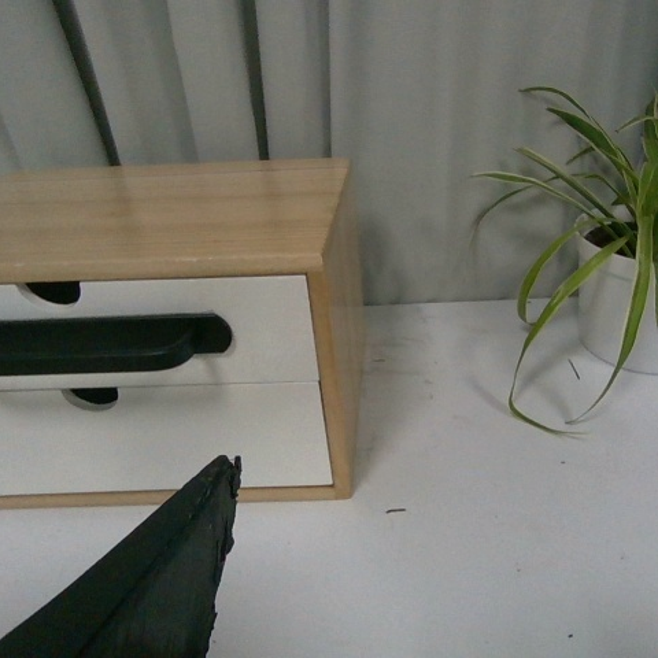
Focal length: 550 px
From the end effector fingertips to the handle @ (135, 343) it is 28 cm.
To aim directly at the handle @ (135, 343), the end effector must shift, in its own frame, down.
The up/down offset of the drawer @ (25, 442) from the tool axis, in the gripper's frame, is 20 cm down.
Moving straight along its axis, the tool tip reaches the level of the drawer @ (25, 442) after 23 cm.
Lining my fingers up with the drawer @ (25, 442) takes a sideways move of 28 cm to the left.
